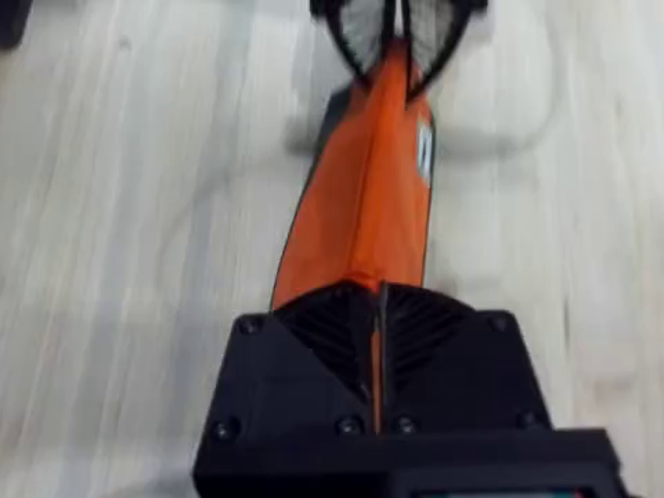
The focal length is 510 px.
Point (227,202) is how far from the camera? -> Somewhere near 13.3 inches.
At what distance from the camera does point (165,406) appear? -> That's 11.9 inches.
distance from camera to point (482,114)? -> About 14.5 inches from the camera.
Point (227,202) to point (150,118), how far? -> Around 3.2 inches, point to point.
Give me the range from the camera to point (150,118). -> The camera is 13.8 inches from point (150,118).
Any idea how far point (7,154) is from point (165,406)? -> 7.5 inches or so.
